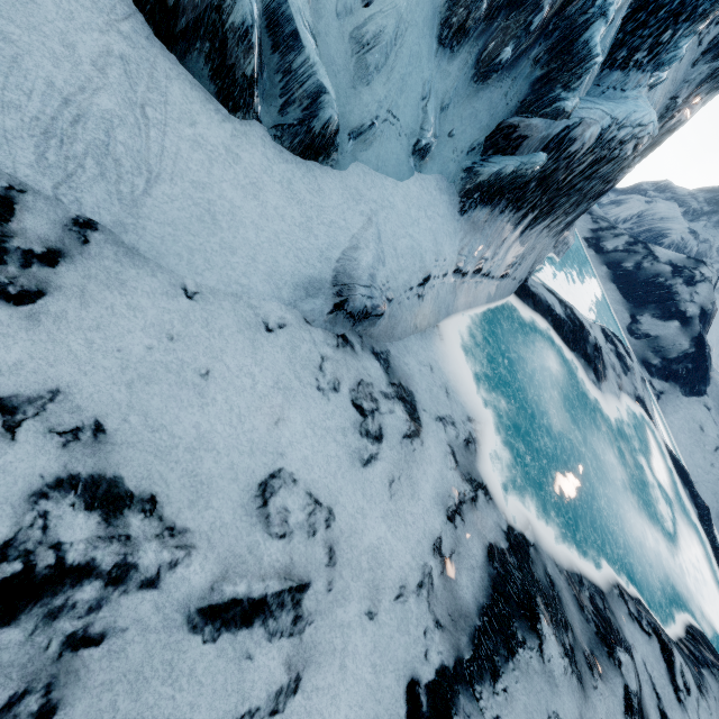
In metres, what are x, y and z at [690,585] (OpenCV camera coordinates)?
(15.21, 10.41, 16.53)

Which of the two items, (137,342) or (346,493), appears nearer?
(137,342)

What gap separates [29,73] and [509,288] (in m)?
14.0

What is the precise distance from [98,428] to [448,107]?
934cm

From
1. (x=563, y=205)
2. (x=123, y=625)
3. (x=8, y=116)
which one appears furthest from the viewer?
(x=563, y=205)

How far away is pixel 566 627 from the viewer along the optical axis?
777 cm

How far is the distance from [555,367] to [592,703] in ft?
38.2

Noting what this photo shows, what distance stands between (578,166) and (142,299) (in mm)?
11633

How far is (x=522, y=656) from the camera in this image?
6.29 m

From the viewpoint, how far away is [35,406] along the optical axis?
3.46 meters

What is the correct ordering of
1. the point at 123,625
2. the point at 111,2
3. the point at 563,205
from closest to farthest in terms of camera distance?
the point at 123,625, the point at 111,2, the point at 563,205

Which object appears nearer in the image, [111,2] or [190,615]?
[190,615]

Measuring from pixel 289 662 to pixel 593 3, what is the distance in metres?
13.0

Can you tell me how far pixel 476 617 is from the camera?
20.7ft

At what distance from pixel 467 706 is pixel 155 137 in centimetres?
918

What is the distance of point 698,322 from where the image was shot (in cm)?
2902

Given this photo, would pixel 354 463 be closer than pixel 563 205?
Yes

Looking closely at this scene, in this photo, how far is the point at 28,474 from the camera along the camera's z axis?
3.20 m

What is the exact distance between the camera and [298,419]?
5.44 m

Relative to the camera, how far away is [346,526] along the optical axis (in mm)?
5328

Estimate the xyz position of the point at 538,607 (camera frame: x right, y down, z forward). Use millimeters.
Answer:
(3555, 4915, 7133)

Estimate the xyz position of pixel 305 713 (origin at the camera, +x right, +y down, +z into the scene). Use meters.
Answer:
(-0.62, 4.06, 4.11)

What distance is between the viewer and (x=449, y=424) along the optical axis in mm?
8375
